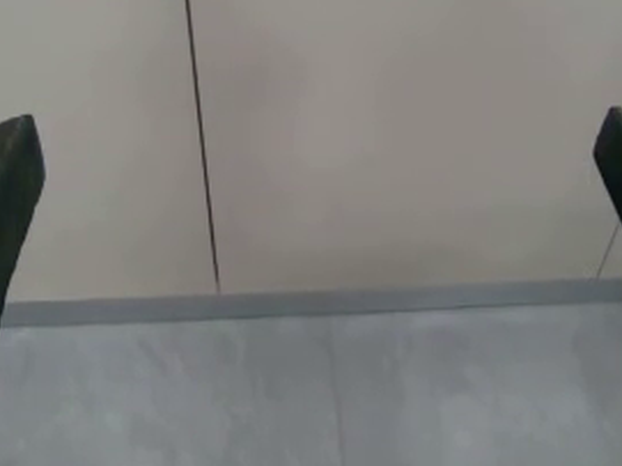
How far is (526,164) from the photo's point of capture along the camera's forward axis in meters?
0.67

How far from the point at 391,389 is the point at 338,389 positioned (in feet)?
0.18

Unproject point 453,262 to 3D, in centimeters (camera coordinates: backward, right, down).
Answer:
(-75.3, 13.9, 2.8)

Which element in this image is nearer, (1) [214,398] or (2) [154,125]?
(2) [154,125]

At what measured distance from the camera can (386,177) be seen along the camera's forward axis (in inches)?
26.04

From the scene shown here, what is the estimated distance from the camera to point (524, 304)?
0.88 m

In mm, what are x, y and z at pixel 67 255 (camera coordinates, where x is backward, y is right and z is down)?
(-698, -233, 21)

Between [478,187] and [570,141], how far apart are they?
0.286 feet

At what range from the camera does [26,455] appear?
0.74m

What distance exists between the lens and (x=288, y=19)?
53.7 centimetres

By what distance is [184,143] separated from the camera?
61.2 centimetres

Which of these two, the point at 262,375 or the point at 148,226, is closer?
the point at 148,226

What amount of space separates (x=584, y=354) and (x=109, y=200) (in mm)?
543

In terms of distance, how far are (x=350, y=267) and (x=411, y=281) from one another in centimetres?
6.9

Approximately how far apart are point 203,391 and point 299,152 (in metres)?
0.31

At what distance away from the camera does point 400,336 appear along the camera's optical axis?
2.809 feet

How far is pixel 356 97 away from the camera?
1.947 feet

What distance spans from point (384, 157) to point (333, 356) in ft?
0.92

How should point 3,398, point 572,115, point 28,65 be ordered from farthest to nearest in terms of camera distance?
point 3,398 > point 572,115 > point 28,65

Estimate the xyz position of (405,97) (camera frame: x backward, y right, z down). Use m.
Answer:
(-0.598, 0.074, -0.110)

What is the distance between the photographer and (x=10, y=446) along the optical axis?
0.75 m

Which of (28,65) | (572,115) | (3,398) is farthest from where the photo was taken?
(3,398)

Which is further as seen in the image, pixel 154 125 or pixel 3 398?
pixel 3 398
